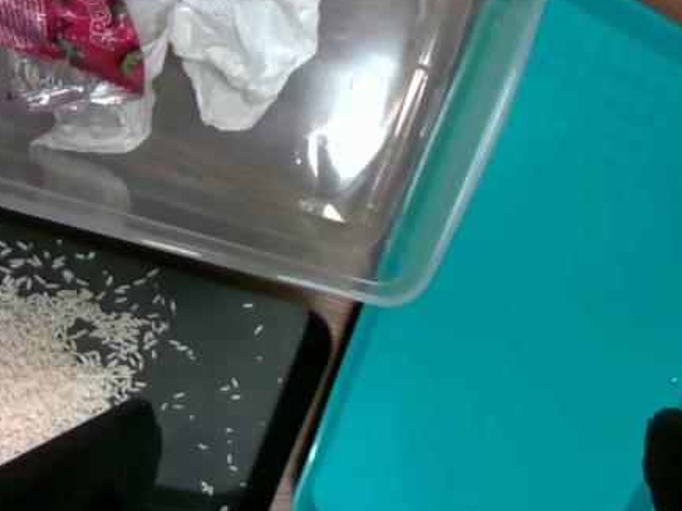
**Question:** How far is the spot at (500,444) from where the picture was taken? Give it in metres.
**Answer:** 0.372

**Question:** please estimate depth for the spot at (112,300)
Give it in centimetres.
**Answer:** 30.5

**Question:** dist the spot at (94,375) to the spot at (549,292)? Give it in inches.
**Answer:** 11.5

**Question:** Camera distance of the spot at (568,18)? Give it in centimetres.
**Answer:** 29.4

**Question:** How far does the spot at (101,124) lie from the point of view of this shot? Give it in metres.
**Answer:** 0.251

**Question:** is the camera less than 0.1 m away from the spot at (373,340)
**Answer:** No.

